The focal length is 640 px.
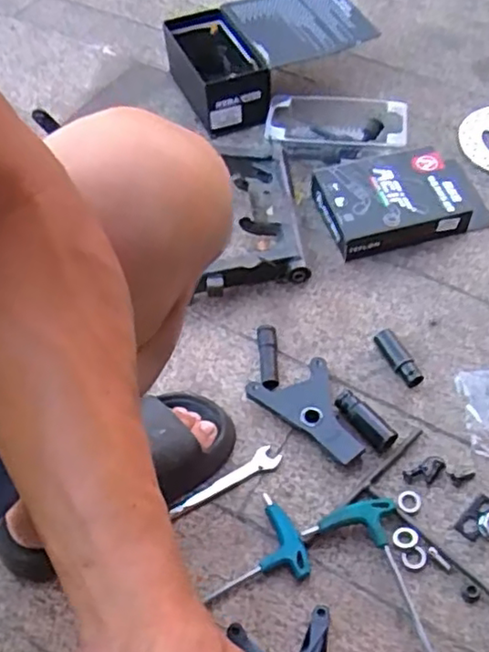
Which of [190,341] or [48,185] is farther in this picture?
[190,341]

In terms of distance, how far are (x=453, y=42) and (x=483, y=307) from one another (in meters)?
0.569

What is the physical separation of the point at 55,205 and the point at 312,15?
0.893m

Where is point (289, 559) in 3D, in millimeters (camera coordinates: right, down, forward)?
(44, 229, 617)

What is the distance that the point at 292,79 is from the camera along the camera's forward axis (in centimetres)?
110.9

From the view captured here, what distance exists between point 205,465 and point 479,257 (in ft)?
1.522

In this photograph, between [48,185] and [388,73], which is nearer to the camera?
[48,185]

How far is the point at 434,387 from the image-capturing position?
73.5 cm

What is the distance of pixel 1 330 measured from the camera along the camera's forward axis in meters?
0.296

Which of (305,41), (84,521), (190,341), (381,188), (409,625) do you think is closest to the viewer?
(84,521)

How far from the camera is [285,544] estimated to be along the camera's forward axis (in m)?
0.623

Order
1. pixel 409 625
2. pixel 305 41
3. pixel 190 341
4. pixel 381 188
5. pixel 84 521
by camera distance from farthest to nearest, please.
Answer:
1. pixel 305 41
2. pixel 381 188
3. pixel 190 341
4. pixel 409 625
5. pixel 84 521

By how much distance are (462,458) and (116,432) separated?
495 millimetres

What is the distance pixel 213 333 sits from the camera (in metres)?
0.796

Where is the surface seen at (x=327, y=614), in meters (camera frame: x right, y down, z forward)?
(0.080, 0.275, 0.594)

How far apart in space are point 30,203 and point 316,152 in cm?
72.2

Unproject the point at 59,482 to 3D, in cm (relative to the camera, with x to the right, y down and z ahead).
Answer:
(-8.1, 6.9, 28.5)

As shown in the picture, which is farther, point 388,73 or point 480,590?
point 388,73

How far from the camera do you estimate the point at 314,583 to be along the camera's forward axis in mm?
613

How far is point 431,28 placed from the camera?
1.153m

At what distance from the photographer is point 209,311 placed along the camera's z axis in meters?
0.823

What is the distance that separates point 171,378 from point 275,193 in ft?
0.995

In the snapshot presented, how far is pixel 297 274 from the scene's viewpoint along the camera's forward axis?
835 millimetres
